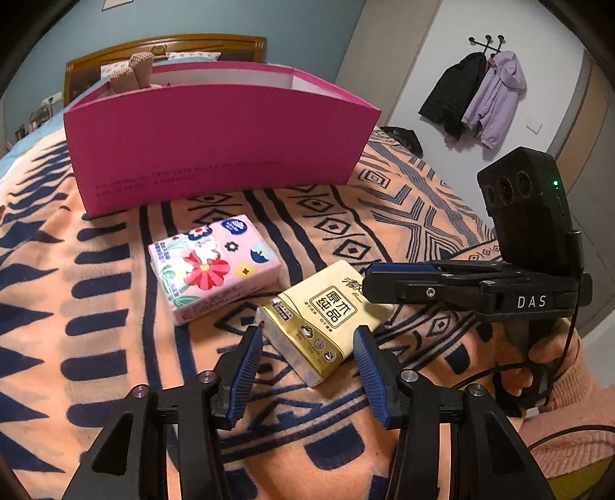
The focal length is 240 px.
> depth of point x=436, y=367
15.6 cm
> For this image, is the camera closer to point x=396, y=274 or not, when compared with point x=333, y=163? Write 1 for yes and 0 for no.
1
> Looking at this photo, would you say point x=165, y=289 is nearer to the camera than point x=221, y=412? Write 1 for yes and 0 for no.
0
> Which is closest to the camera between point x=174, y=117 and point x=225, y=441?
Point x=225, y=441
